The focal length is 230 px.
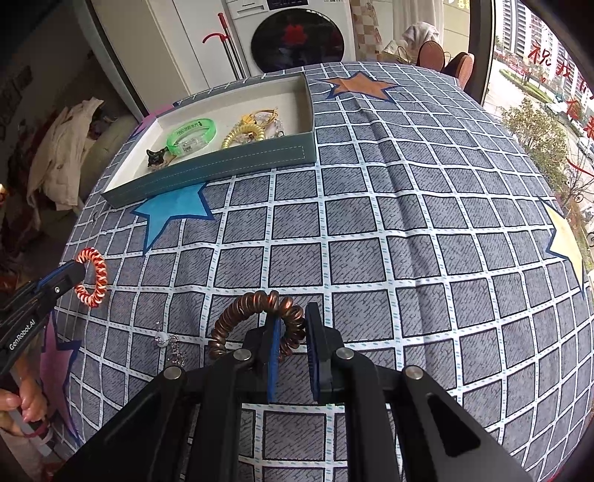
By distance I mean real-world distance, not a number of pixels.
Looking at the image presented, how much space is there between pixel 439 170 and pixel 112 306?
0.356 m

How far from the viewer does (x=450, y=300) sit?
12.6cm

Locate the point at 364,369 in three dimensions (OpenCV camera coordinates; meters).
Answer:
(0.024, 0.038, 0.066)

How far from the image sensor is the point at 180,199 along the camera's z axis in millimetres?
223

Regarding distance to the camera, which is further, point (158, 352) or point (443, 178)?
point (443, 178)

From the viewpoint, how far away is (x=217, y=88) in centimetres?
40.6

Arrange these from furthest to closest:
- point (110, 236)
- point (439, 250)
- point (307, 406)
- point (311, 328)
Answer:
1. point (110, 236)
2. point (439, 250)
3. point (307, 406)
4. point (311, 328)

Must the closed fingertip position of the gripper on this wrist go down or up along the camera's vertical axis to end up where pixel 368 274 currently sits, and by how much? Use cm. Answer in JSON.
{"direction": "up", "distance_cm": 2.2}

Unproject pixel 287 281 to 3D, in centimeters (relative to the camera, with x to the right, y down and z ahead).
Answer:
(-0.2, 2.0, 15.7)

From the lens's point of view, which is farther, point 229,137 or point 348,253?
point 229,137

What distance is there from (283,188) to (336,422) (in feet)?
0.617

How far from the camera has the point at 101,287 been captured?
144 millimetres

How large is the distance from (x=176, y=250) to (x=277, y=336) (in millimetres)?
144

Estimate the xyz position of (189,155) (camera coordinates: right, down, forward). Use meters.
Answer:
(-0.134, -0.129, 0.262)

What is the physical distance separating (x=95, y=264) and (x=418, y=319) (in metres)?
0.255

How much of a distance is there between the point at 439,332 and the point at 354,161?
6.55 inches

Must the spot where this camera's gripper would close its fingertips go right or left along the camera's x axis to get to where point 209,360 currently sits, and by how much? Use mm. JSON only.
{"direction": "left", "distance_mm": 56}

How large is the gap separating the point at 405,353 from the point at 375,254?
7.1 centimetres

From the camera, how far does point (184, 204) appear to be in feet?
0.713

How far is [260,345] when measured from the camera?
0.082 m

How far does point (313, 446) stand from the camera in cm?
10.0

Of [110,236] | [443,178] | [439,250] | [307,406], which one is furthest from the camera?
[110,236]

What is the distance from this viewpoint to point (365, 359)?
2.79 inches

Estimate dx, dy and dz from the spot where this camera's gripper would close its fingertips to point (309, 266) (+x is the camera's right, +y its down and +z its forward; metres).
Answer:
(0.012, -0.027, 0.030)

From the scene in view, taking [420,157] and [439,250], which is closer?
[439,250]

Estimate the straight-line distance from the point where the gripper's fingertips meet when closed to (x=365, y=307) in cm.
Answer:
4.7

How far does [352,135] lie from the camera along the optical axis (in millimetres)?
222
